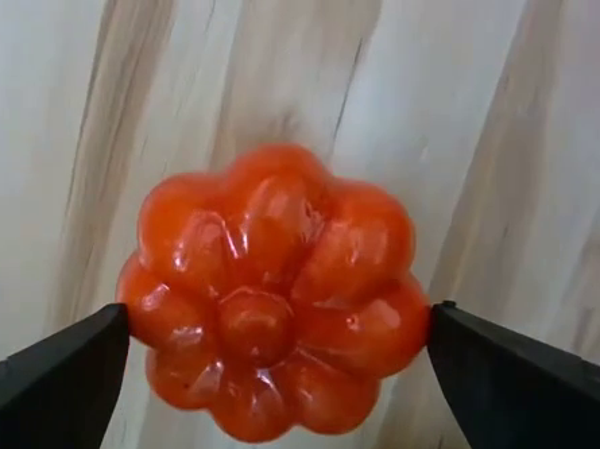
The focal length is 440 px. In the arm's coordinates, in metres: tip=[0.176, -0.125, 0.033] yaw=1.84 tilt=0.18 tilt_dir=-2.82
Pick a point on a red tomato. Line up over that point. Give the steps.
Red tomato: pixel (270, 291)
Where the gripper would land: (280, 323)
Offset right in the image ≈ -0.002 m
Offset up in the image ≈ 0.011 m
Image right, in the arm's axes = (cos(yaw), sin(yaw)) = (cos(1.84), sin(1.84)) = (-0.266, 0.964)
Image up, in the arm's axes = (-sin(yaw), cos(yaw)) = (-0.964, -0.266)
Move = offset right * image right + offset up * image up = -0.002 * (-0.266, 0.964) + 0.011 * (-0.964, -0.266) = (-0.010, -0.005) m
Goal = tip + move = (0.176, -0.125) + (-0.010, -0.005) = (0.166, -0.130) m
Distance to move = sqrt((-0.010)^2 + (-0.005)^2) = 0.011 m
Already lined up (within 0.02 m)? 0.011 < 0.02, so yes
